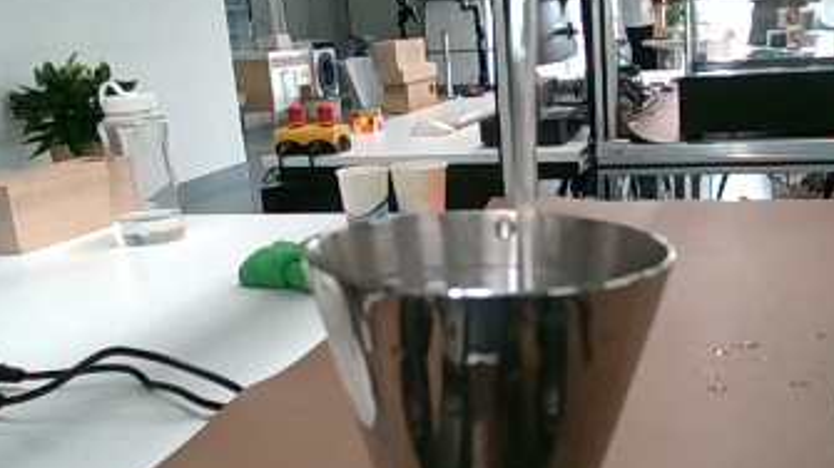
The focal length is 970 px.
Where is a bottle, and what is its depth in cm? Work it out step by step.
Location: (135, 135)
Edge pixels: (108, 166), (167, 157)
Apparent size = sqrt((167 - 108)**2 + (166 - 157)**2) = 60 px
Actual size ~ 7.5 cm
Distance = focal length * actual size / apparent size = 970 * 7.5 / 60 = 121.2 cm
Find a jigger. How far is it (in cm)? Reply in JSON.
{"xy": [484, 329], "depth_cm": 11.5}
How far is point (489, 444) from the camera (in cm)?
12.3
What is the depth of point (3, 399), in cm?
72.0
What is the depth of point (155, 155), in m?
1.29
